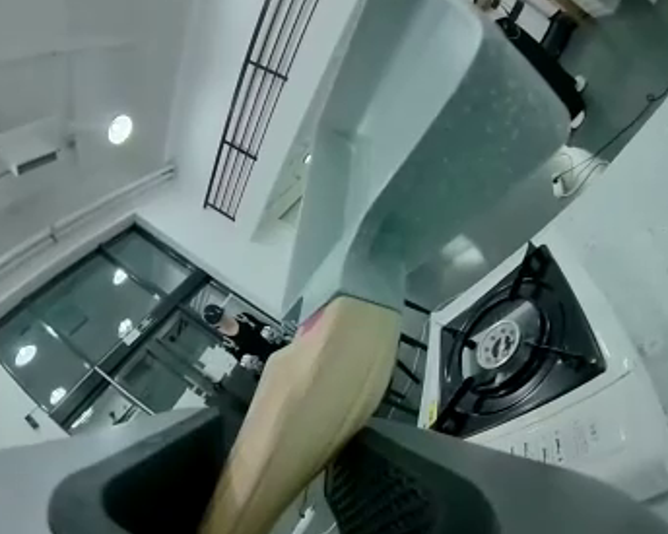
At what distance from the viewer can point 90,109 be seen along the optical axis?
3.80 metres

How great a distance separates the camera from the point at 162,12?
3.63 meters

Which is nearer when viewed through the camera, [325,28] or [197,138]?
[325,28]

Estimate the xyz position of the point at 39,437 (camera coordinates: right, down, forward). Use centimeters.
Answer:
(-348.9, 216.1, 217.9)

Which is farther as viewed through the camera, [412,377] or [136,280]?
[136,280]

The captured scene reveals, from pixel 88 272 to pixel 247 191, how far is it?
11.370 feet

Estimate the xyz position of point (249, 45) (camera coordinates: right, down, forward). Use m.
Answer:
(-1.231, -3.613, 3.966)

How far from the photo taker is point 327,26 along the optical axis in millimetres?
3483

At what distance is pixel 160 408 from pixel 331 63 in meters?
5.70

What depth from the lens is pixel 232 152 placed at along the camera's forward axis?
5.20 meters

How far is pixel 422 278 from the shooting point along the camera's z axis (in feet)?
10.16

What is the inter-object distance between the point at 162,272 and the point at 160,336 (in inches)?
55.73

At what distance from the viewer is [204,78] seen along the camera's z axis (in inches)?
177.91

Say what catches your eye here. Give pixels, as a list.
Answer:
- handle (286,445)
- pan (435,146)
- stove (538,364)

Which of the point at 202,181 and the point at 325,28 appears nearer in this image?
the point at 325,28

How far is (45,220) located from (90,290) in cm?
157.0

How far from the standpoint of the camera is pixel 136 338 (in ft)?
12.88

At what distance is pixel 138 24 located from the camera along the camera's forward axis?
3.54 m
